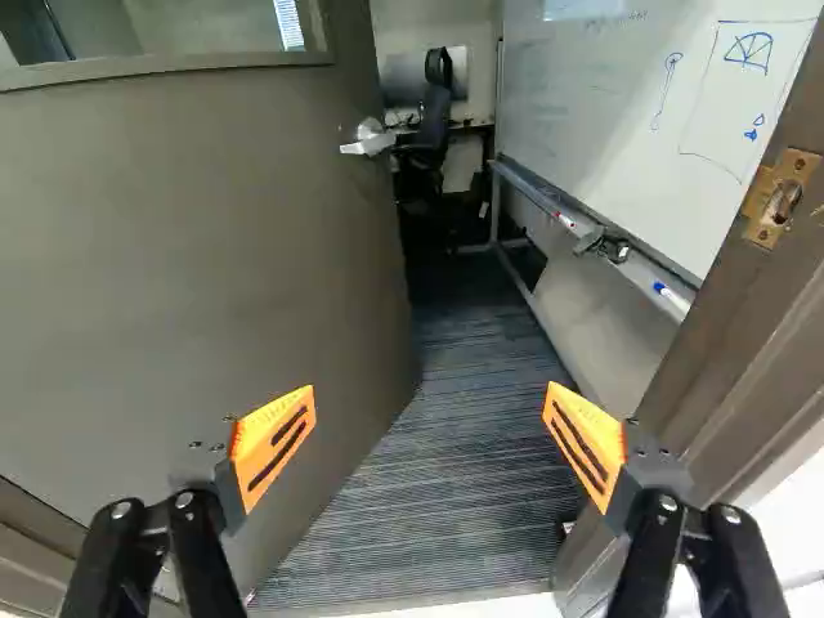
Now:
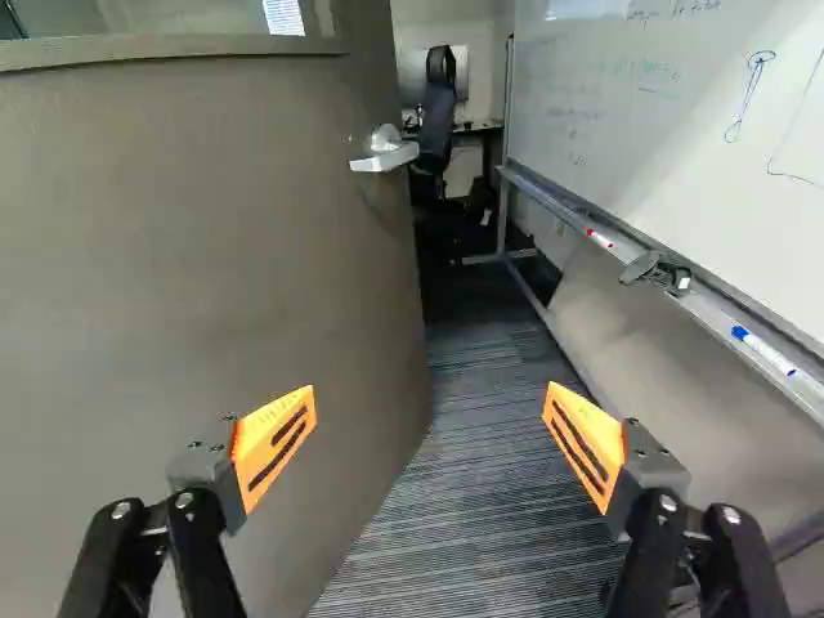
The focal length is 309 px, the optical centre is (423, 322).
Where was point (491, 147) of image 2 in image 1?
[488, 143]
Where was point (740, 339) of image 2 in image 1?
[660, 293]
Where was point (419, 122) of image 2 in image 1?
[420, 119]
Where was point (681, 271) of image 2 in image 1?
[622, 242]
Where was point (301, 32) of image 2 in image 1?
[302, 42]
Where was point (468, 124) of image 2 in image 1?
[467, 121]
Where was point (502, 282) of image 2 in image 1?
[493, 269]
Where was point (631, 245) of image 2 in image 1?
[588, 223]
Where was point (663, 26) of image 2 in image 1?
[609, 32]
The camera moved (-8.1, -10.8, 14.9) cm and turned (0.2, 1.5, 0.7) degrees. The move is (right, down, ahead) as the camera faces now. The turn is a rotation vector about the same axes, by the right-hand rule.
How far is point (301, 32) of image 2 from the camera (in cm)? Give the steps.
Match in image 1: (302, 42)
Lens distortion: small
Without the rotation = (302, 42) rotated by (-0.2, -1.5, -0.7) degrees = (290, 43)
Shift in x = 290 - 301 = -11 px
Pixels from centre = 290 - 423 = -133 px
Depth = (focal length × move right - pixels from centre × move ahead) / shift = (309 × (-8.1) - (-133) × 14.9) / (-11) = (-2502.9 - (-1981.7)) / (-11) = -521.2 / (-11) = 47.4 cm
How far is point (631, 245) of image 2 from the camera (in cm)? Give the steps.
Match in image 1: (588, 223)
Lens distortion: small
Without the rotation = (588, 223) rotated by (-0.2, -1.5, -0.7) degrees = (576, 224)
Shift in x = 576 - 631 = -55 px
Pixels from centre = 576 - 423 = 153 px
Depth = (focal length × move right - pixels from centre × move ahead) / shift = (309 × (-8.1) - 153 × 14.9) / (-55) = (-2502.9 - 2279.7) / (-55) = -4782.6 / (-55) = 87.0 cm
